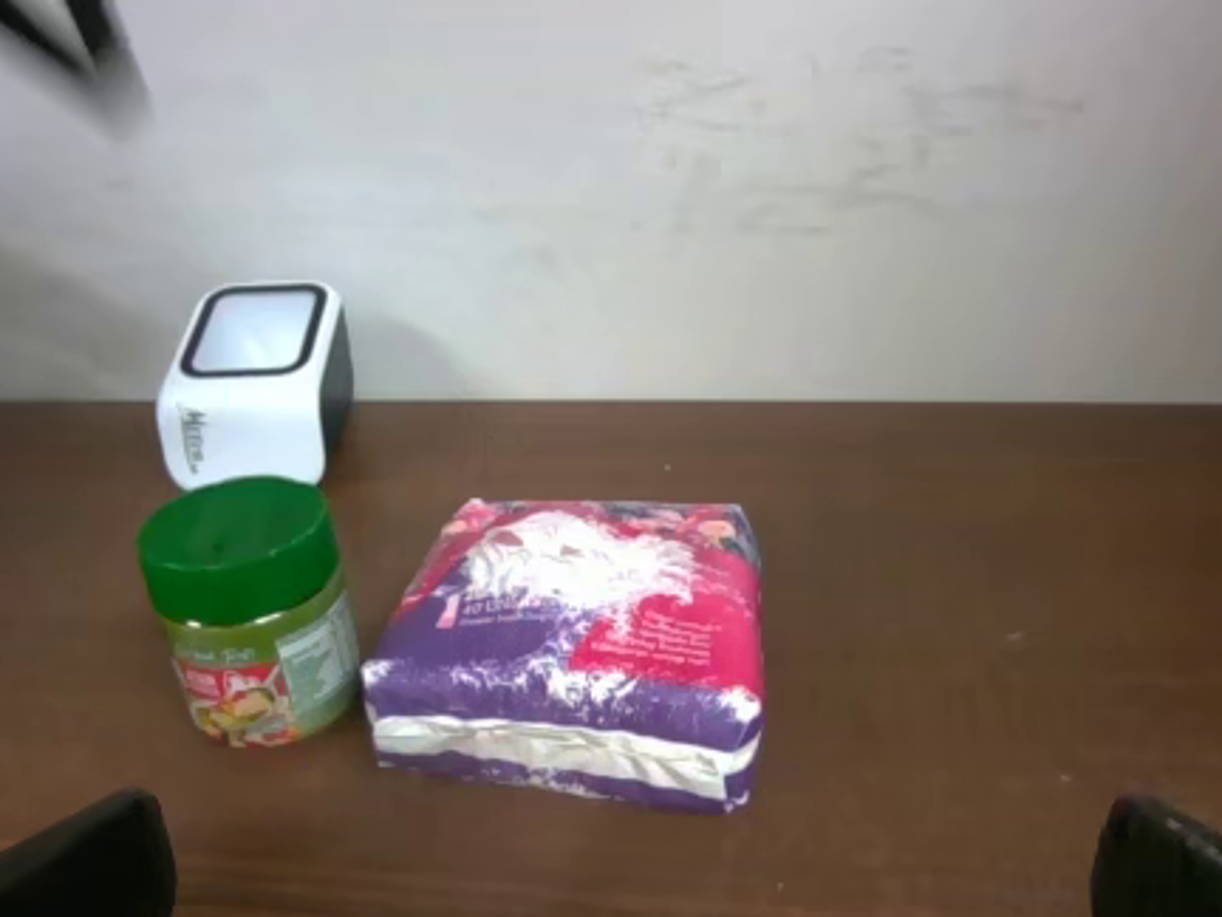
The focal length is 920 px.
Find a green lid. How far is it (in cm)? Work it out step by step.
Position in the image: (239, 541)
Endpoints: (146, 574), (330, 528)
Apparent size = sqrt((330 - 146)^2 + (574 - 528)^2) = 190 px
Physical size: about 6.1 cm
Distance = focal length * physical size / apparent size = 920 * 6.1 / 190 = 29.5 cm
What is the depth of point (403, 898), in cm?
28.7
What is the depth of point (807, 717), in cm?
35.5
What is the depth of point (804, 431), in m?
0.583
